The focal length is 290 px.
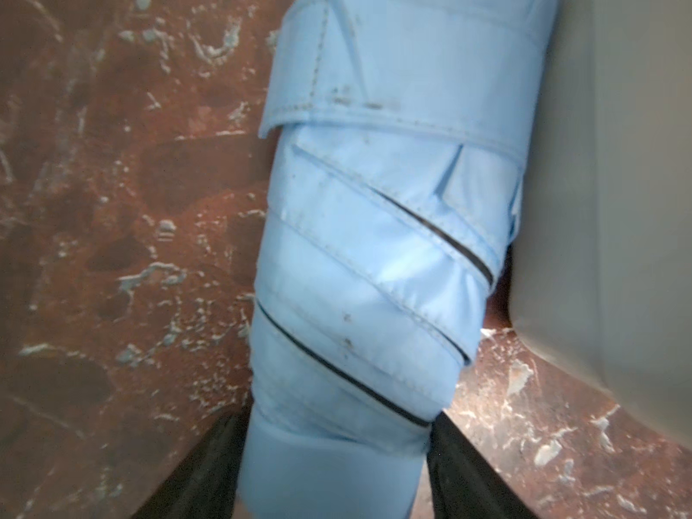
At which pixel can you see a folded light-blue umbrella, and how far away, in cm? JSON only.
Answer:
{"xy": [388, 225], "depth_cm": 6.5}

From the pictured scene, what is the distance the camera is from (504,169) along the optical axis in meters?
0.072

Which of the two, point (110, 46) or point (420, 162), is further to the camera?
point (110, 46)

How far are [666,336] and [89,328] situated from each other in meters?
0.148

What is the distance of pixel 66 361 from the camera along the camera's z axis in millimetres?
87

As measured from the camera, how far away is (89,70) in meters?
0.089

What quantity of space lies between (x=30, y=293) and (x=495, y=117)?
0.459 feet

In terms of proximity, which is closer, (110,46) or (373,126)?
(373,126)

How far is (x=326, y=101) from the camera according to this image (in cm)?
6.6

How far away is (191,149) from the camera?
0.312ft

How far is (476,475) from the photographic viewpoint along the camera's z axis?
0.068 meters

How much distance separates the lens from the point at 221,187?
0.318ft

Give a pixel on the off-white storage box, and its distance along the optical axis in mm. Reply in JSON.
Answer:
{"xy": [635, 179], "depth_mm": 65}

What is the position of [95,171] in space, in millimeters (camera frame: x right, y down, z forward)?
(-81, -26, 89)

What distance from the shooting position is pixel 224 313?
97mm

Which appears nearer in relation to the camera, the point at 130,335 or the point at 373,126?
the point at 373,126

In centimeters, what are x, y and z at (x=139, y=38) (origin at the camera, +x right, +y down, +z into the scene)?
(-6.9, -6.9, 9.2)

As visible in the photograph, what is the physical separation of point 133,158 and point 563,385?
0.179 meters

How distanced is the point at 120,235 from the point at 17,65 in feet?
0.189
